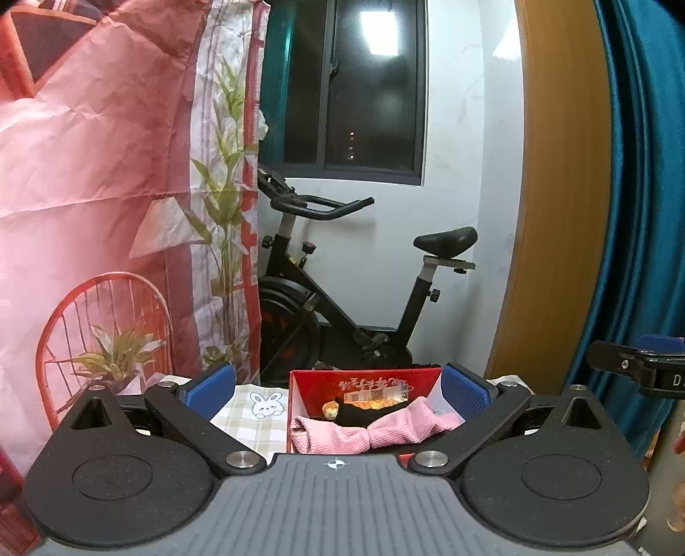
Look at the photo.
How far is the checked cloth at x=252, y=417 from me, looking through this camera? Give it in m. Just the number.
0.629
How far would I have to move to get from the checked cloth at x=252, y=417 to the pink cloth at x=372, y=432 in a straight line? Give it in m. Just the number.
0.290
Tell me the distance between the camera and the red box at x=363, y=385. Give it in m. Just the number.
0.608
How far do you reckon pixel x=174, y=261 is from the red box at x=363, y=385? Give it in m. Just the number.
0.541
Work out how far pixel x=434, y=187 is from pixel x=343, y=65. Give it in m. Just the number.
0.831
